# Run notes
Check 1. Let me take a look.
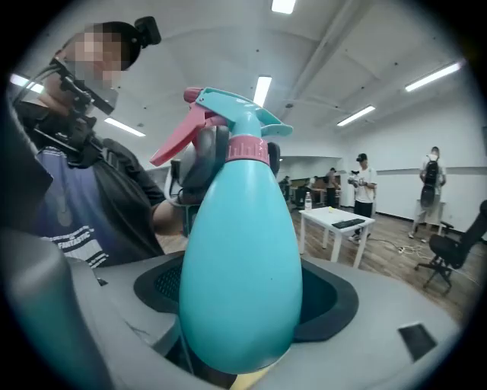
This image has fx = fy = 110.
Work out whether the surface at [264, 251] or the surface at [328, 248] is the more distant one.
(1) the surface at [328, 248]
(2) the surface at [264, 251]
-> 1
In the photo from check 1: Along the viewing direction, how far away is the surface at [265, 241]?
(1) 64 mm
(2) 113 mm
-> 1
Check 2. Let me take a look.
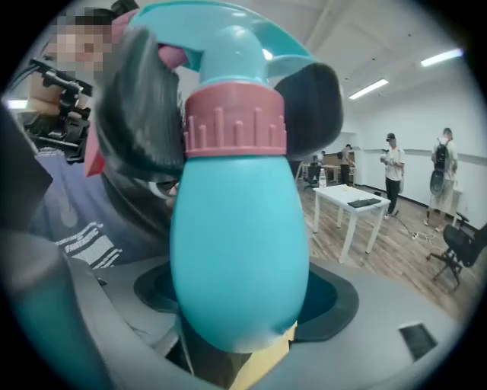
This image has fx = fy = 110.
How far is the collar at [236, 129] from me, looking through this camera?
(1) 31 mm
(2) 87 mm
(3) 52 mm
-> 3
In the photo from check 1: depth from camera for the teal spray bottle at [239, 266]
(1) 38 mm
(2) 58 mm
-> 2
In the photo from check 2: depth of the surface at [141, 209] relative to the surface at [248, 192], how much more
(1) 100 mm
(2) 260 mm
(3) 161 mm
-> 1
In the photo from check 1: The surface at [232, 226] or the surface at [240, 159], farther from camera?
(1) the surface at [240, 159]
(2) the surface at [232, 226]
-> 1
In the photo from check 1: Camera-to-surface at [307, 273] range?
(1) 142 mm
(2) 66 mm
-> 2
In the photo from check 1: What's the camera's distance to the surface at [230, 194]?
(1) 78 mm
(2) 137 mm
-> 1
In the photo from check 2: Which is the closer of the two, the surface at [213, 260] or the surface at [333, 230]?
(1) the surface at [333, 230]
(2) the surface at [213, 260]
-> 2
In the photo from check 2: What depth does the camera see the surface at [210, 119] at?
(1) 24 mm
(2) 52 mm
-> 2
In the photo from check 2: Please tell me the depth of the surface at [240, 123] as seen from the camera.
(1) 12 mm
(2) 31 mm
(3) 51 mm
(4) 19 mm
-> 3
